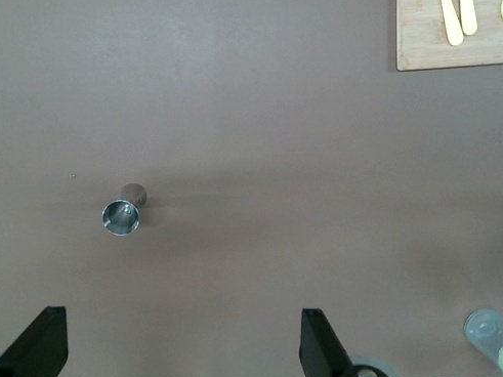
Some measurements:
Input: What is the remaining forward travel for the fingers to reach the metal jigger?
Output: 40.3 cm ahead.
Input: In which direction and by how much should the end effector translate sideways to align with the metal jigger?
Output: It's 12.1 cm to the left.
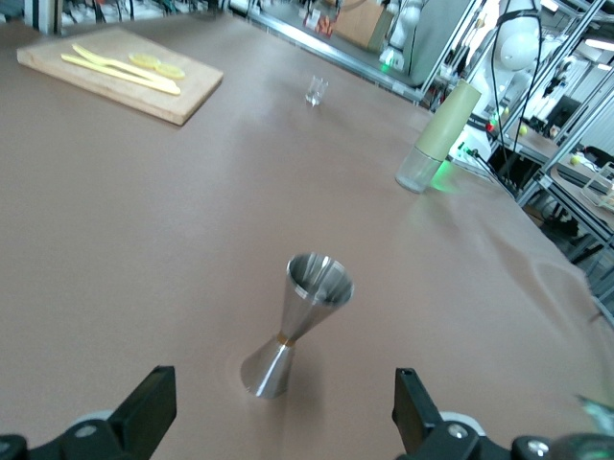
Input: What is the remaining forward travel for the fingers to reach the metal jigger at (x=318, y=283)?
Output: 9.9 cm ahead.
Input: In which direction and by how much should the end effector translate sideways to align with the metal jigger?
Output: It's 1.6 cm to the right.
